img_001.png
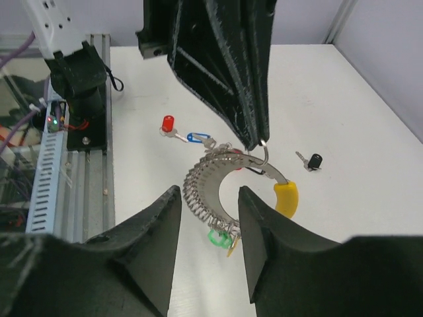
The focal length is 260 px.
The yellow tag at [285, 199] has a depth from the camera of twenty centimetres.
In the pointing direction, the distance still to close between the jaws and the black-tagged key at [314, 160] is twenty-five centimetres.
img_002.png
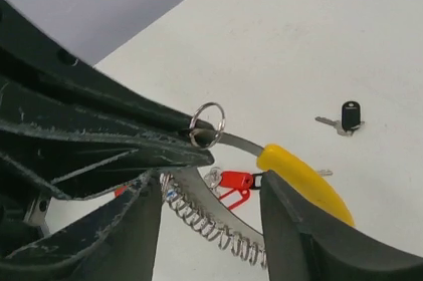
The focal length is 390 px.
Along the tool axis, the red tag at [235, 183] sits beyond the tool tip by seventeen centimetres.
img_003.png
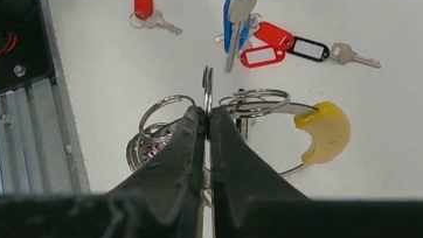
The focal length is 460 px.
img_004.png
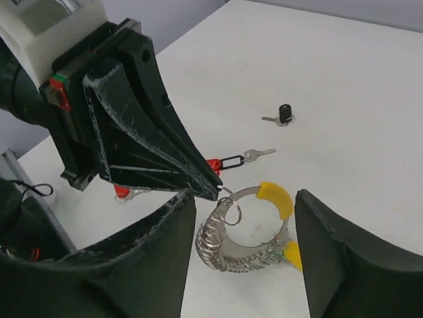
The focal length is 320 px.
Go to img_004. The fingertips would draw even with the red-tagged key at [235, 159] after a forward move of twenty-five centimetres.
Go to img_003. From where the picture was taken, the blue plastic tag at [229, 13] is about twenty-two centimetres away.
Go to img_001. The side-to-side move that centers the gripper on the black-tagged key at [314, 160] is twenty-one centimetres right.
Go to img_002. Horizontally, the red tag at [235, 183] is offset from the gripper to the right.
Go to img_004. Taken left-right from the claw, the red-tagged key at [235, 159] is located two centimetres left.
